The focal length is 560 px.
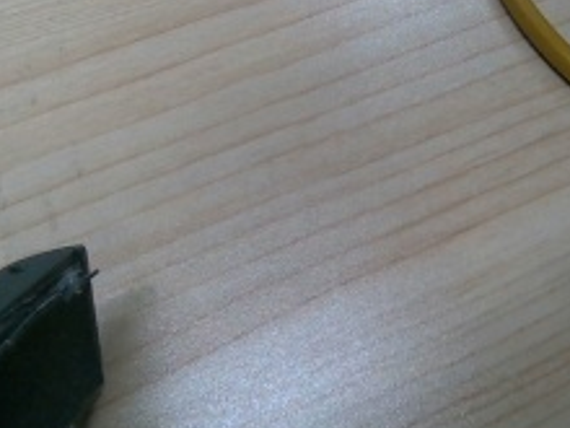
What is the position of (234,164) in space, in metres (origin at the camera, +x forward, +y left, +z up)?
(0.125, 0.011, 0.011)

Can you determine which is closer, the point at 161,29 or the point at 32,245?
the point at 32,245

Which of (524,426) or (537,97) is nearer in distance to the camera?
(524,426)

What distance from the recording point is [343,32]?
140mm

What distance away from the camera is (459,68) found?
134 mm

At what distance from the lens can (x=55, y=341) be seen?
78 millimetres

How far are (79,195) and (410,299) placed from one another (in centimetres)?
7.3

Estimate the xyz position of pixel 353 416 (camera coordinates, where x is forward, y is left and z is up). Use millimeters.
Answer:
(100, -12, -37)

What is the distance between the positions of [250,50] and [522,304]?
0.279ft

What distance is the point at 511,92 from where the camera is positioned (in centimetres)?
13.0

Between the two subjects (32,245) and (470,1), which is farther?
(470,1)

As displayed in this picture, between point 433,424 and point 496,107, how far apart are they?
0.072 metres

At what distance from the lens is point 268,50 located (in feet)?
0.454

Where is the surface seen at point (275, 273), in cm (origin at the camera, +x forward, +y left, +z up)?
(11.3, 0.2, -1.2)

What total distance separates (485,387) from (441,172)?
0.151 ft

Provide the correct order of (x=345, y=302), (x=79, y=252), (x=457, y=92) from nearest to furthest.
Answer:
(x=79, y=252) < (x=345, y=302) < (x=457, y=92)

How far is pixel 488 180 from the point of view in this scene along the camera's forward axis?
0.395 ft

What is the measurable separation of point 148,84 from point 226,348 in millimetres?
66

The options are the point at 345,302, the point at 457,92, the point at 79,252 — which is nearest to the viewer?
the point at 79,252

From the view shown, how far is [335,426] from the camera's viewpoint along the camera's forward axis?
0.100m

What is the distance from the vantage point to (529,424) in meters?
0.098

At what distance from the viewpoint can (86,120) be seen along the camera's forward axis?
13.1 cm

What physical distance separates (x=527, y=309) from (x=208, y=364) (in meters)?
0.063
